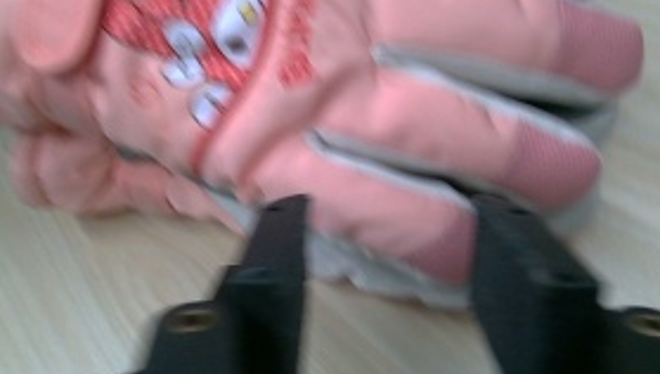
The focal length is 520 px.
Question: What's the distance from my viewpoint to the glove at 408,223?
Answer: 12 cm from the camera.

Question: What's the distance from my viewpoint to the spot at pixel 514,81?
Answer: 14 cm from the camera.

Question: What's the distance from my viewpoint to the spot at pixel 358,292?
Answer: 18 cm from the camera.

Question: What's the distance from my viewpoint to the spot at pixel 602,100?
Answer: 14 cm from the camera.

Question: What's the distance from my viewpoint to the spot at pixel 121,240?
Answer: 21 cm from the camera.

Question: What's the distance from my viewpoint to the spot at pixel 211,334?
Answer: 6 cm from the camera.

